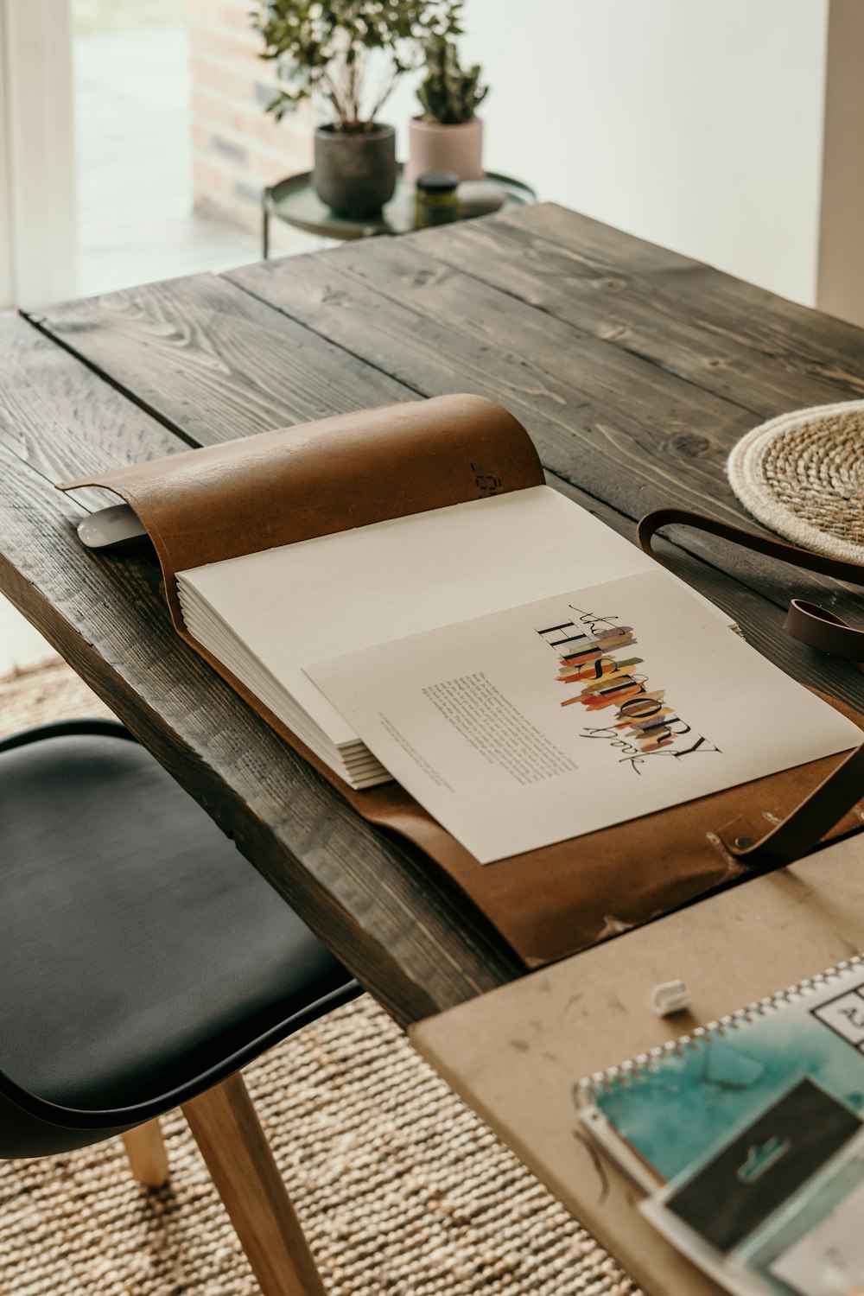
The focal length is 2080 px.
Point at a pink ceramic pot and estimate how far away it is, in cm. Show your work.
Pixel: (444, 149)
Endpoints: (409, 149), (482, 148)
Size in pixels = sqrt((482 - 409)^2 + (149 - 148)^2) = 73 px
Physical size ≈ 11.8 cm
Depth = focal length * physical size / size in pixels = 2080 * 11.8 / 73 = 336.2 cm
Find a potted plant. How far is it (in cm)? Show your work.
Pixel: (447, 117)
Endpoints: (446, 170), (447, 34)
Size in pixels = sqrt((447 - 446)^2 + (170 - 34)^2) = 136 px
Physical size ≈ 21.8 cm
Depth = focal length * physical size / size in pixels = 2080 * 21.8 / 136 = 333.4 cm
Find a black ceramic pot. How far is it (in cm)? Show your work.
Pixel: (355, 168)
Endpoints: (352, 219), (357, 132)
Size in pixels = sqrt((357 - 352)^2 + (219 - 132)^2) = 87 px
Physical size ≈ 13.4 cm
Depth = focal length * physical size / size in pixels = 2080 * 13.4 / 87 = 320.4 cm
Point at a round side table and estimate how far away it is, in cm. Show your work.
Pixel: (394, 212)
Endpoints: (262, 214), (536, 196)
Size in pixels = sqrt((536 - 262)^2 + (214 - 196)^2) = 275 px
Physical size ≈ 43.1 cm
Depth = focal length * physical size / size in pixels = 2080 * 43.1 / 275 = 326.0 cm
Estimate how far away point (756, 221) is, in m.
3.45
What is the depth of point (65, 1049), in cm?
191.1
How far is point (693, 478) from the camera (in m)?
2.03
